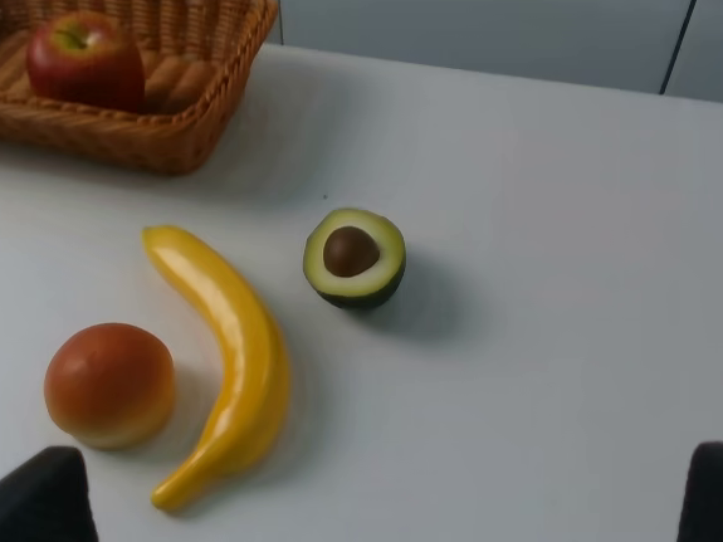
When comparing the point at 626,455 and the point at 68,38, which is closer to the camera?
the point at 626,455

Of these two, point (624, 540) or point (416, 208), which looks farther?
point (416, 208)

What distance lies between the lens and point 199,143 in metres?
0.52

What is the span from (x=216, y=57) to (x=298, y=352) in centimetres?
29.4

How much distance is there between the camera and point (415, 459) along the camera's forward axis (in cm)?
40.9

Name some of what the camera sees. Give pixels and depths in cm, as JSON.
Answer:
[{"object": "apple", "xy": [84, 58], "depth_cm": 51.2}, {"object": "basket", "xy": [145, 145], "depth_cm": 50.4}]

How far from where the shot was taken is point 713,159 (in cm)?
58.0

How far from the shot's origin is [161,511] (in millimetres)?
386

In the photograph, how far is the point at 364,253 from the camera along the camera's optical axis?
1.463ft

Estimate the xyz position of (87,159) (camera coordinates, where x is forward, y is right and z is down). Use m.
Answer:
(0.554, -0.197, -0.080)

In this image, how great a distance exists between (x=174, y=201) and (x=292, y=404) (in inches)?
7.17

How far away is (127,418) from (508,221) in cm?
28.2

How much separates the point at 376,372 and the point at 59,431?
0.17m

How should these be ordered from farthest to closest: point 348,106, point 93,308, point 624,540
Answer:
point 348,106
point 93,308
point 624,540

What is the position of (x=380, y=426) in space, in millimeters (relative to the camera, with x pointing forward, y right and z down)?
(422, 10, 86)

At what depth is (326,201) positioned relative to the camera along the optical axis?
1.754 ft

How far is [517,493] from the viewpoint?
1.309ft

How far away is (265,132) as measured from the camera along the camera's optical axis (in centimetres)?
58.2
